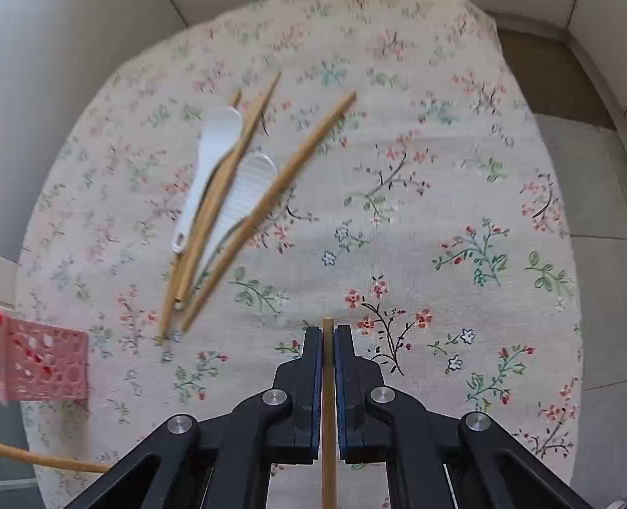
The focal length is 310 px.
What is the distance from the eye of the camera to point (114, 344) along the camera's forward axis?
224 mm

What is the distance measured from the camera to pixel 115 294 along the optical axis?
239 mm

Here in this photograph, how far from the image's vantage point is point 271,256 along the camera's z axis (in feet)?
0.70

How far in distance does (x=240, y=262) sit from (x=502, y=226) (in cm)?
18.5

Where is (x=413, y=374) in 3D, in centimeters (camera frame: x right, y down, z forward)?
(5.9, 7.2, 16.7)

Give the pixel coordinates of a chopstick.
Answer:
(329,470)

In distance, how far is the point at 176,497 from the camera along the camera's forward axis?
0.154ft

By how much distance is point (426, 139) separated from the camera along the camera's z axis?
0.21m

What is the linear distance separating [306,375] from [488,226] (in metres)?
0.16

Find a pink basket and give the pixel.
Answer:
(45, 363)

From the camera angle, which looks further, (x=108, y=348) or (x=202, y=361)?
(x=108, y=348)

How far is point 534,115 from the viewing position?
1.740ft

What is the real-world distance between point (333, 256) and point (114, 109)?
0.40 m

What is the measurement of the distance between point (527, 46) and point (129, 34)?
1121mm

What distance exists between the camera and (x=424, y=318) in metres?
0.17

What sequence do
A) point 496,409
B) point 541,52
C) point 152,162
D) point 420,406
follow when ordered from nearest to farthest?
point 420,406
point 496,409
point 152,162
point 541,52

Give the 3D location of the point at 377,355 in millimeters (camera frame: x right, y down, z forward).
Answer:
(38, 61, 176)

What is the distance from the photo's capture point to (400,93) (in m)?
0.23

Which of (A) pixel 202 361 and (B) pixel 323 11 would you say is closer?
(A) pixel 202 361
